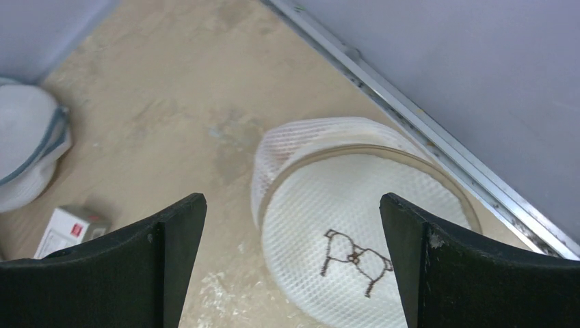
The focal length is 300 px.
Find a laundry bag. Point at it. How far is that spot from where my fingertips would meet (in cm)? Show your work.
Where the fingertips would meet: pixel (292, 199), depth ≈ 15.0 cm
Laundry bag: pixel (333, 162), depth ≈ 21.3 cm
Forward = object depth - fingertip depth = 21.3 - 15.0 = 6.3 cm
Right of the fingertips ≈ 2.9 cm
Down from the fingertips ≈ -2.0 cm
Distance = sqrt(forward^2 + right^2 + down^2) = sqrt(6.3^2 + 2.9^2 + (-2.0)^2) = 7.2 cm
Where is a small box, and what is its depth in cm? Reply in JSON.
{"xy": [77, 225], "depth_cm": 33.6}
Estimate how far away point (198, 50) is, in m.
0.378
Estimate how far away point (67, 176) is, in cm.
38.9
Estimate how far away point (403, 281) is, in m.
0.121
